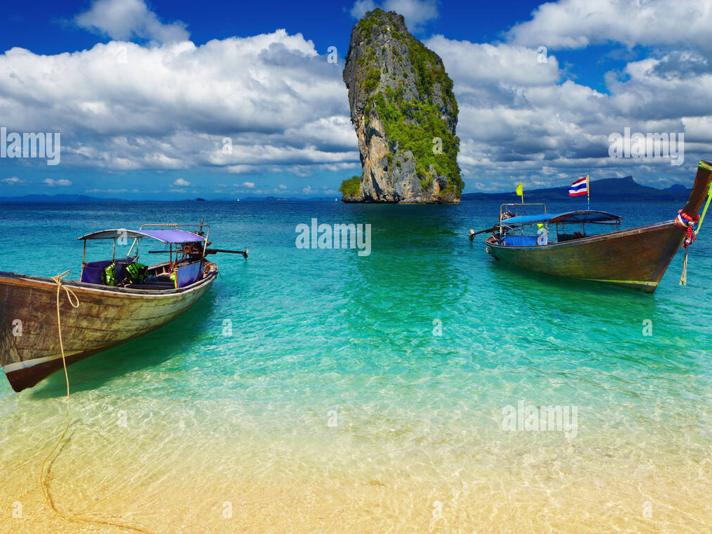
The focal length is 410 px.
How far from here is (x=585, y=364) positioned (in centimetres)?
970

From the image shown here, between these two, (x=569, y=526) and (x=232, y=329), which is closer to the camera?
(x=569, y=526)

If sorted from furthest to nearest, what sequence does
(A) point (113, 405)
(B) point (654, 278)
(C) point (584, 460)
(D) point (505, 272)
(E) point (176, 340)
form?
(D) point (505, 272) > (B) point (654, 278) > (E) point (176, 340) > (A) point (113, 405) > (C) point (584, 460)

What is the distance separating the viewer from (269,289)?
17.8 meters

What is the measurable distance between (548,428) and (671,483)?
1.68 m

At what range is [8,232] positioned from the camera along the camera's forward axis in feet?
149

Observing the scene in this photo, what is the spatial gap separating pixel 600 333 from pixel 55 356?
1345 centimetres

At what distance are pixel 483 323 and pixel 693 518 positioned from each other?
8.10m

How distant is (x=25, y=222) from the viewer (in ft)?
203

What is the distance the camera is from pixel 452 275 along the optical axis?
834 inches

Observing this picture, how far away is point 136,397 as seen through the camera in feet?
25.2

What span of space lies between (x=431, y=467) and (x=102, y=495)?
4271 mm

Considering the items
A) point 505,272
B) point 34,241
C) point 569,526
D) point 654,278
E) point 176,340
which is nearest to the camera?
point 569,526

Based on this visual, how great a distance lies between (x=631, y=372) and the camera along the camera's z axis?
9.22m

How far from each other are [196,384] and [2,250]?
105ft

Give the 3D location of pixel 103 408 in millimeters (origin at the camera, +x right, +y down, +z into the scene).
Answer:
(-4587, 2570, 7173)

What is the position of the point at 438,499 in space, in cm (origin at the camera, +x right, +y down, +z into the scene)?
(100, 286, 509)

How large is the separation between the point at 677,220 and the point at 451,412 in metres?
12.5

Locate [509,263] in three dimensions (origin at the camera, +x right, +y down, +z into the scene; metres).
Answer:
(8.22, -0.18, 22.69)

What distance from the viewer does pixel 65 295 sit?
7440 mm

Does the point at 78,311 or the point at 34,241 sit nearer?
the point at 78,311

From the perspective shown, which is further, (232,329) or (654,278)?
(654,278)

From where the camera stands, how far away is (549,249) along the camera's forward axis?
18.4m
